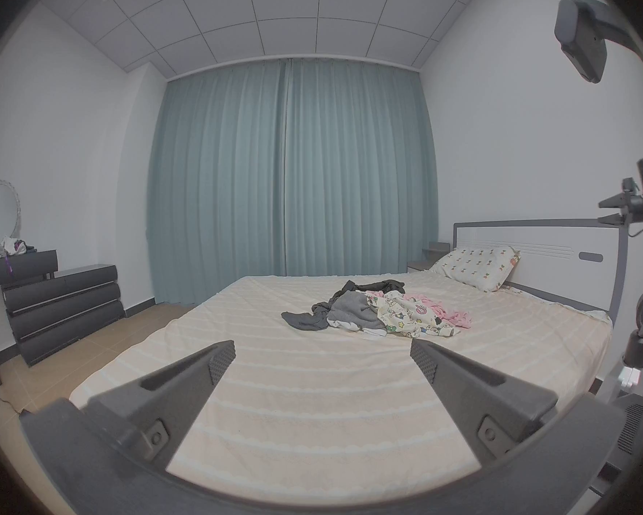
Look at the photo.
Input: Need to know if the spot at pixel (334, 380) is further from the camera than the spot at pixel (346, 299).
Output: No
Input: Which is nearer to the camera, would you say: the spot at pixel (297, 395) or the spot at pixel (361, 106)?
Output: The spot at pixel (297, 395)
Input: i need the depth for the spot at pixel (425, 242)
Output: 1.96 meters
Input: Based on this photo, what's the distance between the spot at pixel (420, 239) and the spot at pixel (425, 242)?
Output: 0.09 meters
